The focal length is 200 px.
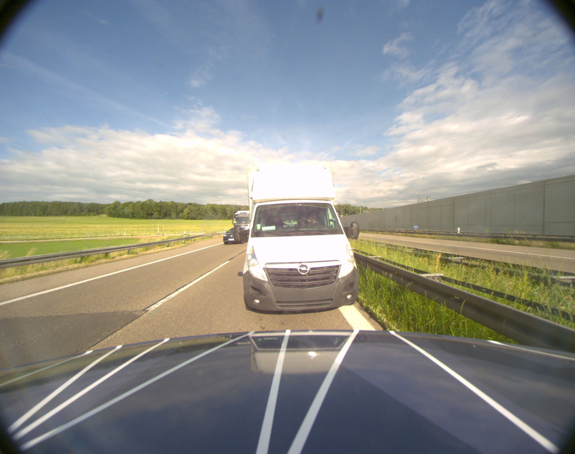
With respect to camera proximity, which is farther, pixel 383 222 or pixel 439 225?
pixel 383 222

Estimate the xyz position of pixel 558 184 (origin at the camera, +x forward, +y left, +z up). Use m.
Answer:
(18.15, -24.28, 4.00)

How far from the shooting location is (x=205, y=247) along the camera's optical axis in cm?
1768

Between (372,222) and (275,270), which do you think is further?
(372,222)

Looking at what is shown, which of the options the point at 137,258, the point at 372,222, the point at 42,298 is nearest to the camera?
the point at 42,298

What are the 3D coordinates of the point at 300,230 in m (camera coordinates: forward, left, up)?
(5.12, -0.31, -0.03)

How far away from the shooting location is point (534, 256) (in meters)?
10.9

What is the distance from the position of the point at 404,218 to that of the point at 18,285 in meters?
48.3

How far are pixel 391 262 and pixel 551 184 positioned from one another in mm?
24949

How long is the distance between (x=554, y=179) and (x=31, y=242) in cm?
7694

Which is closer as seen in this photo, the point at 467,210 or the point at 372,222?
the point at 467,210

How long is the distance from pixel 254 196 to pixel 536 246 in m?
21.6

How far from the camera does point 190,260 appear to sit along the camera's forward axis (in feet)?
36.0

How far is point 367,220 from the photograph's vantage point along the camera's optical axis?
6018cm

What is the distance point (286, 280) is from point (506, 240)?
2325 cm

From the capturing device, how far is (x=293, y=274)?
115 inches

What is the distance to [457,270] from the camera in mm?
4814

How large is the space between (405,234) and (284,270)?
3357cm

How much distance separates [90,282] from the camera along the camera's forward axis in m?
7.08

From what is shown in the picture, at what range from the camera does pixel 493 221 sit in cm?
2391

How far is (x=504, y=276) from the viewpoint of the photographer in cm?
403

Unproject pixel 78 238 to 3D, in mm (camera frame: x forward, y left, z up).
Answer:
(45170, 47061, -2118)

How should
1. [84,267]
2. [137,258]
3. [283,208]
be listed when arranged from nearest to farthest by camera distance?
[283,208] → [84,267] → [137,258]
